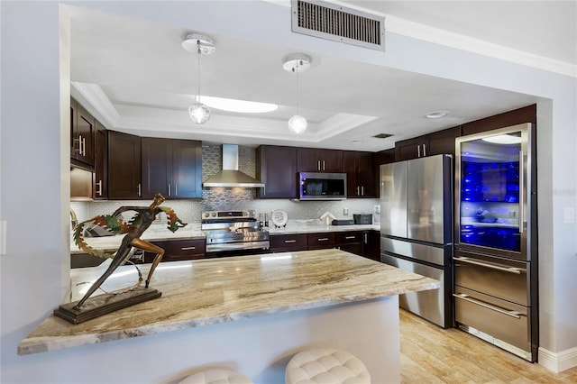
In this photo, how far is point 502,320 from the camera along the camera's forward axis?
2.51 m

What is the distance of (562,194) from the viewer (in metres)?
2.29

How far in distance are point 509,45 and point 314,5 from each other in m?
1.48

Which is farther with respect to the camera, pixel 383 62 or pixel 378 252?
pixel 378 252

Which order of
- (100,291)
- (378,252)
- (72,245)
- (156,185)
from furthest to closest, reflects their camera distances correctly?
1. (378,252)
2. (156,185)
3. (72,245)
4. (100,291)

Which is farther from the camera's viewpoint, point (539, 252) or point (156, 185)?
point (156, 185)

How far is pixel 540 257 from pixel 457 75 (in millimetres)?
1632

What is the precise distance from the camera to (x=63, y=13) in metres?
1.18

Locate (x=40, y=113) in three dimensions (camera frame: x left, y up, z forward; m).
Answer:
(0.95, 0.30, 1.12)

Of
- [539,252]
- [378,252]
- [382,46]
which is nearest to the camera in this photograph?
[382,46]

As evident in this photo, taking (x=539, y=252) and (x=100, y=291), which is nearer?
(x=100, y=291)

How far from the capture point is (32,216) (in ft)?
3.62

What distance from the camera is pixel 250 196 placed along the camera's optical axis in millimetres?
4520

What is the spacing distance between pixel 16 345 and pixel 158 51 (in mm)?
1402

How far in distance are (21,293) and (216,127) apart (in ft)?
9.26

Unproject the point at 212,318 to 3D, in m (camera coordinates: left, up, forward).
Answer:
(0.28, -0.46, 1.07)

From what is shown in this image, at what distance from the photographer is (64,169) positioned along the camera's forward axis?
1181mm

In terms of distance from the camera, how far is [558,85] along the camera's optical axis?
7.56 ft

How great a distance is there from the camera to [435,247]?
298 cm

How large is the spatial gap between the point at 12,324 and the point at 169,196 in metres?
2.83

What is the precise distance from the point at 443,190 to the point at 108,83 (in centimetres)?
297

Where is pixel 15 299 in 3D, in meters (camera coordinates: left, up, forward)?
(1.01, -0.40, 1.08)

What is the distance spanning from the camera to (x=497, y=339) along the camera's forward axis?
2.57 metres
